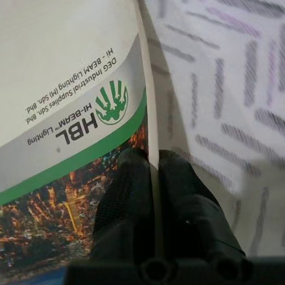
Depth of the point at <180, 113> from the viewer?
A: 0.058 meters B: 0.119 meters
B
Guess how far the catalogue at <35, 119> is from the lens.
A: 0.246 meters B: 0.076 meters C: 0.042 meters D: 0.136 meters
D
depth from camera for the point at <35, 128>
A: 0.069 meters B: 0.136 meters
B
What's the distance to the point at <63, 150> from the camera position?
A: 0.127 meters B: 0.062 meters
A
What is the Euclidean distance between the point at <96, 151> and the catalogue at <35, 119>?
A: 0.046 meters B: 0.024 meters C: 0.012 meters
A
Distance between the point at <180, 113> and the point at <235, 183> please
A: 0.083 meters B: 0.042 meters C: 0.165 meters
B
